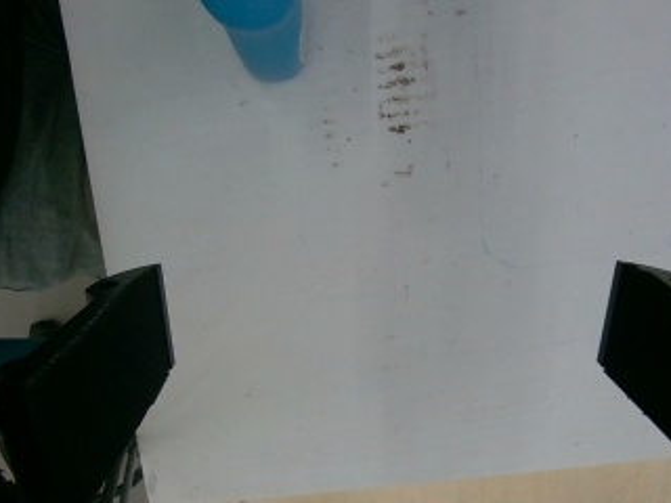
### What's the depth to the point at (84,47)? A rough figure will do.
about 329 millimeters

### What distance separates the point at (548,392) from the camera? A rough figure will do.
about 403 millimeters

### Depth estimate for the point at (208,325), please. A rough figure will do.
about 375 millimeters

### Given the point at (575,279) and the point at (638,330), return the one closer to the camera.
the point at (638,330)

